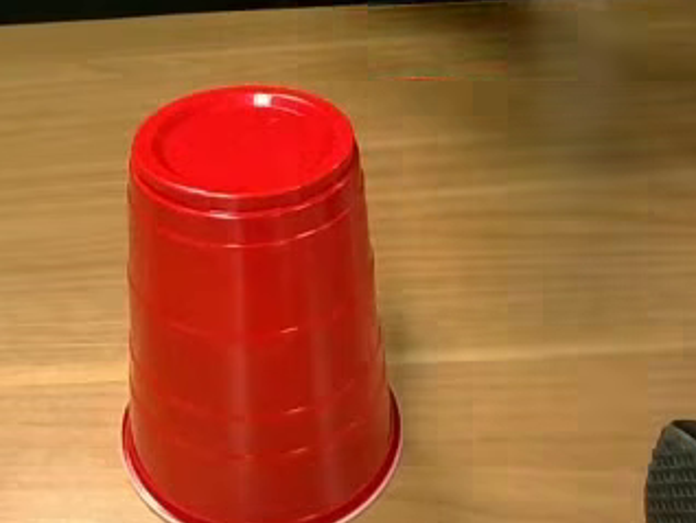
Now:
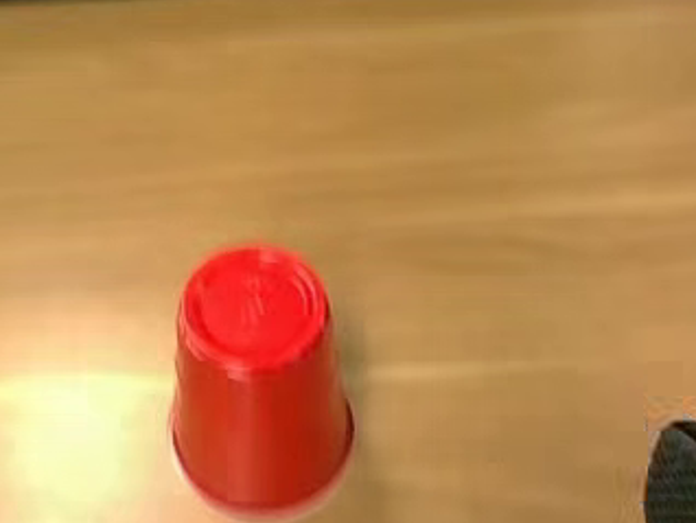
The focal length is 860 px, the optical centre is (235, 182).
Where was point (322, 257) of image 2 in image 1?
hidden
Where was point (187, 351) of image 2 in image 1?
[144, 209]
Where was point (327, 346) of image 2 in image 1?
[360, 204]
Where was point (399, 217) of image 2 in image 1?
[447, 190]
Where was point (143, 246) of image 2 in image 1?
[111, 224]
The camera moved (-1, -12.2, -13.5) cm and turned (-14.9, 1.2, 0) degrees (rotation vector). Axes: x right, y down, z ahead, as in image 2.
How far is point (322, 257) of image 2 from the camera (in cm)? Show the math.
Same point in image 1: hidden, so can't triangulate
Estimated depth ≈ 50.9 cm
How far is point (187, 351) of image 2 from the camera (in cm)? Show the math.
Same point in image 1: (144, 209)
Lens distortion: small
Corrected for the turn = (144, 209) rotated by (14.9, -1.2, 0) degrees = (123, -18)
Disparity in y = -18 - 351 = -369 px
Pixels from centre = -18 - 182 = -200 px
Depth = (focal length * move down - pixels from centre * move ahead) / disparity = (860 * (-12.2) - (-200) * (-13.5)) / (-369) = (-10492 - 2700) / (-369) = -13192 / (-369) = 35.8 cm
